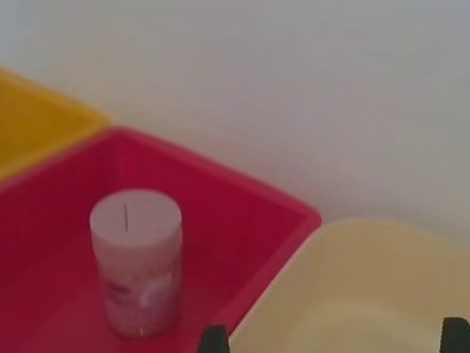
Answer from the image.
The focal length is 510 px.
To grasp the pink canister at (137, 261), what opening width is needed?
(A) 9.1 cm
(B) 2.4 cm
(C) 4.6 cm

C

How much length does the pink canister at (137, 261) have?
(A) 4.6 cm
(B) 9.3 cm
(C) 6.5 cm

B

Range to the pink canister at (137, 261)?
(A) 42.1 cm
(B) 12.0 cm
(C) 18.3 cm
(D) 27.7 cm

D

